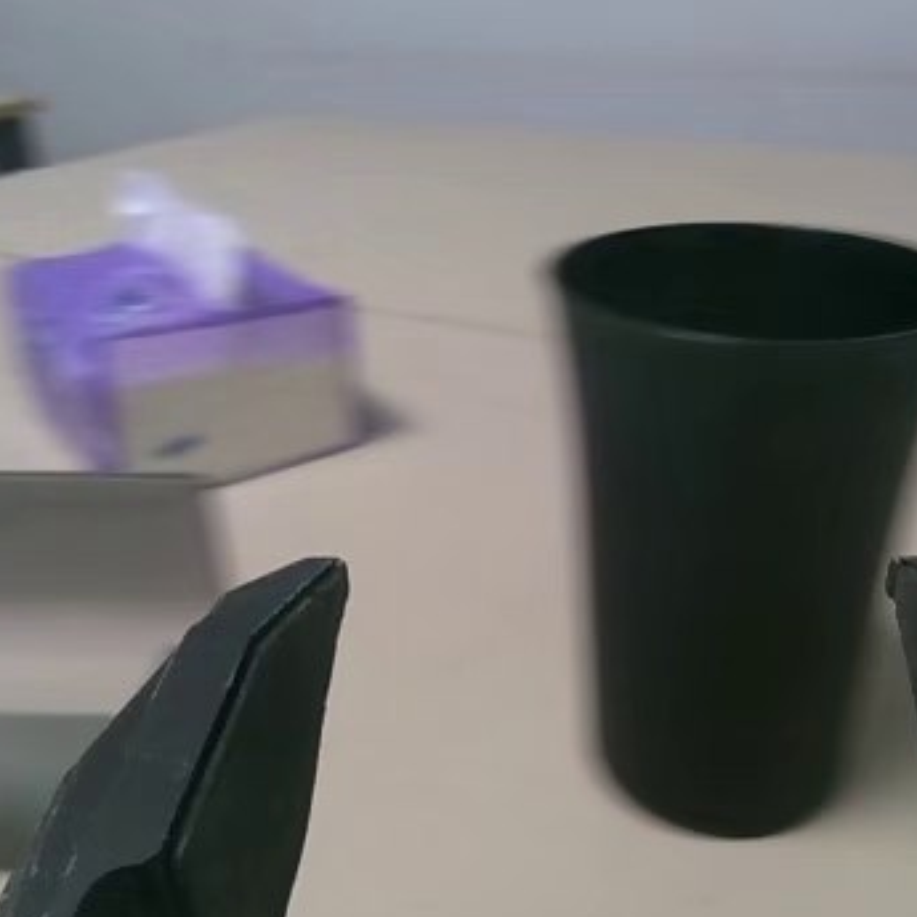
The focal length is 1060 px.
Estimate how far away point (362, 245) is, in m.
0.691
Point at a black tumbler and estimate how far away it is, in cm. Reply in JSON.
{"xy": [750, 522], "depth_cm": 18.1}
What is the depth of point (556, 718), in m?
0.264
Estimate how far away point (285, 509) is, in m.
0.366
